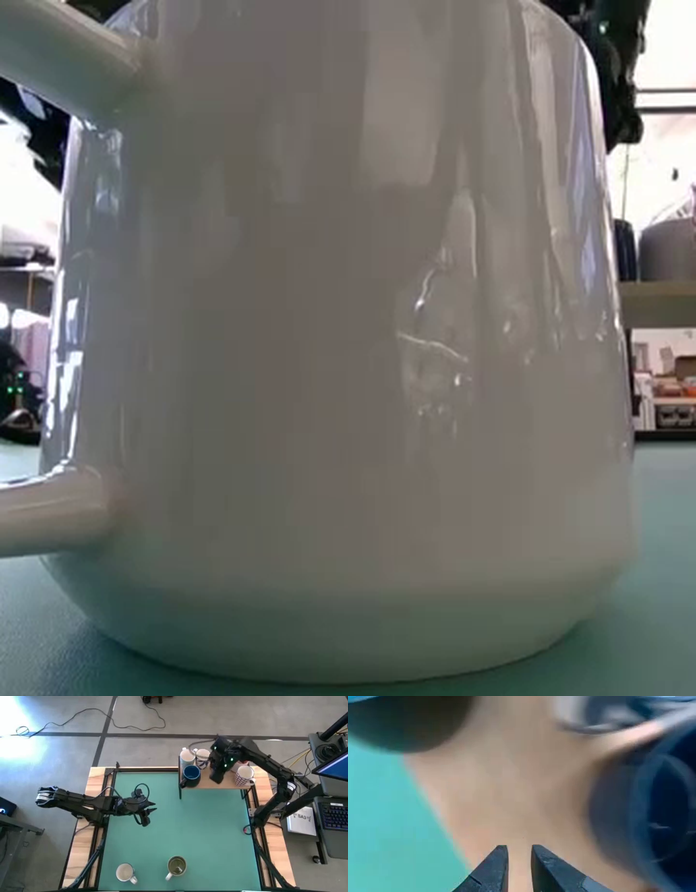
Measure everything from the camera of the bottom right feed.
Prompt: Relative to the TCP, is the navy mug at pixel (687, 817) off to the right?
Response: yes

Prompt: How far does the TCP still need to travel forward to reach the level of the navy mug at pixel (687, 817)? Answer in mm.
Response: 108

